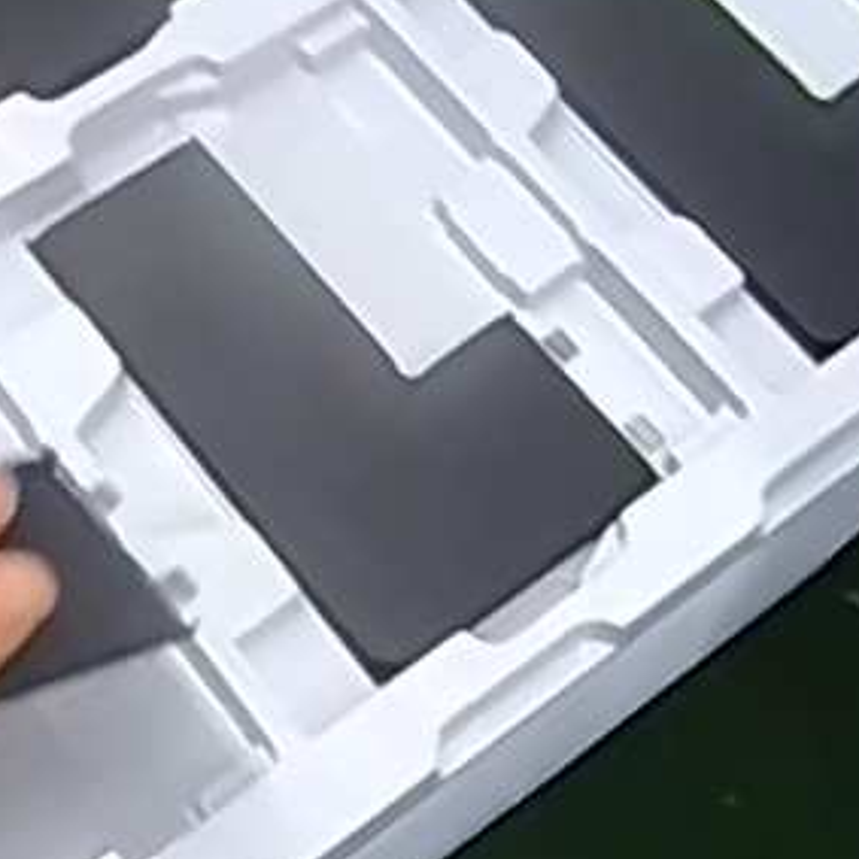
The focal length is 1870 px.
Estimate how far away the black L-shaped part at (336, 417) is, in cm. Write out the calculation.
Edge pixels: (166, 155), (521, 595)
True span ≈ 10.1 cm
Span in the image = √((521 − 166)² + (595 − 155)²) = 565 px
Depth = focal length × true span / span in the image = 1870 × 10.1 / 565 = 33.4 cm
